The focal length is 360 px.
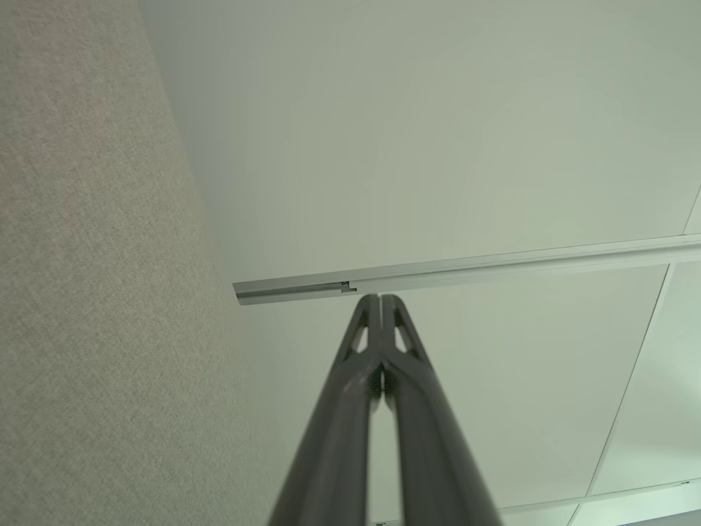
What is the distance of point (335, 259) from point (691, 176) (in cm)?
51.5

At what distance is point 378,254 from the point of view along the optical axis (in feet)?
1.762

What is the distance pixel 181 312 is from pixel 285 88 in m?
0.280

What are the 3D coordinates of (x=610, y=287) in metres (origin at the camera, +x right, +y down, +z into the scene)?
(0.421, 0.041, 0.549)

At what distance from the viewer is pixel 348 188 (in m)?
0.483

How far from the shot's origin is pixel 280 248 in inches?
22.07

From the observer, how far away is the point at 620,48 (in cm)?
36.7

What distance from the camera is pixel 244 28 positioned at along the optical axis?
1.409 ft

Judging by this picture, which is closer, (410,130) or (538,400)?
(410,130)

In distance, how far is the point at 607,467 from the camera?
833 millimetres

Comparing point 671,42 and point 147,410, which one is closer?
point 147,410

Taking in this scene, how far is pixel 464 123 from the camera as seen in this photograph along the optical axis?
1.397 feet

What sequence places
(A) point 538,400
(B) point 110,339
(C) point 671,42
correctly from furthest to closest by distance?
(A) point 538,400 → (C) point 671,42 → (B) point 110,339

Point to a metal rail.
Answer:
(542, 256)

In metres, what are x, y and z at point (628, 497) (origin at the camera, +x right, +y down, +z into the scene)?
(0.766, 0.652, 0.919)

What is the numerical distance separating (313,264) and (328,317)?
4.05 inches

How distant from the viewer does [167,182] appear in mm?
310

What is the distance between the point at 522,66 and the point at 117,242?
42.7 centimetres
